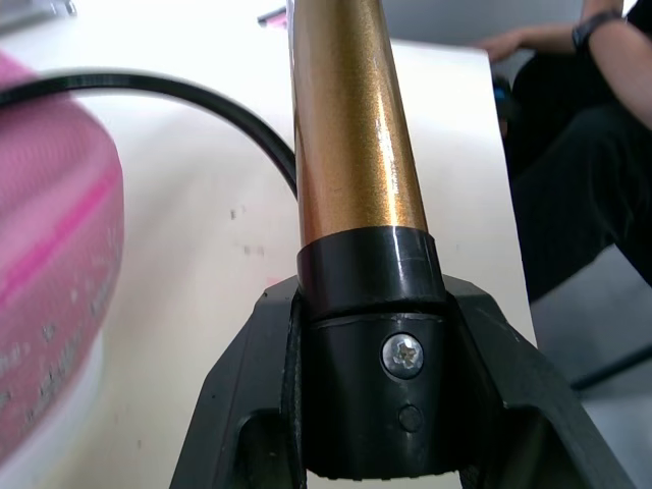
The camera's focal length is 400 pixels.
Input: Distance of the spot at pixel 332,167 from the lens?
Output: Approximately 8.1 cm.
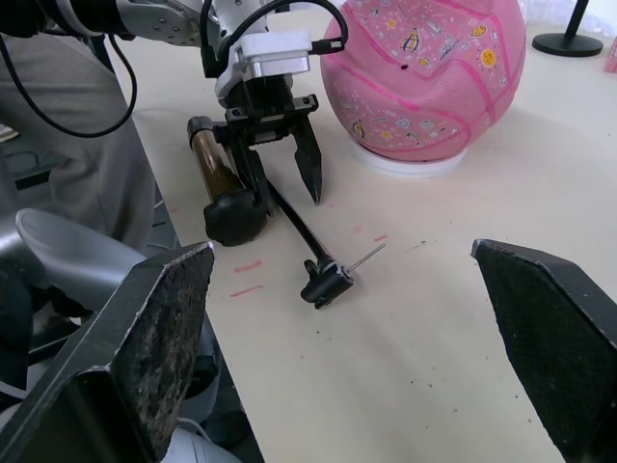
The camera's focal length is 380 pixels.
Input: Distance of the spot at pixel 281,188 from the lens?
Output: Approximately 34.4 cm.
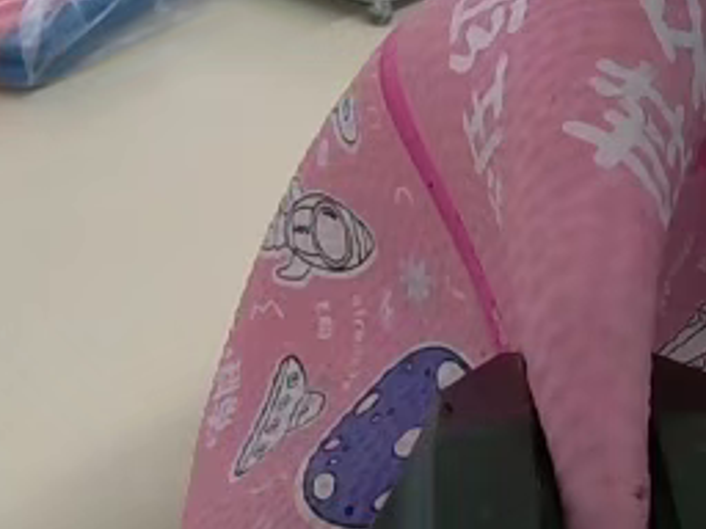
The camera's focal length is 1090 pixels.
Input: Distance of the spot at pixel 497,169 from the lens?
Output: Approximately 8.8 cm.
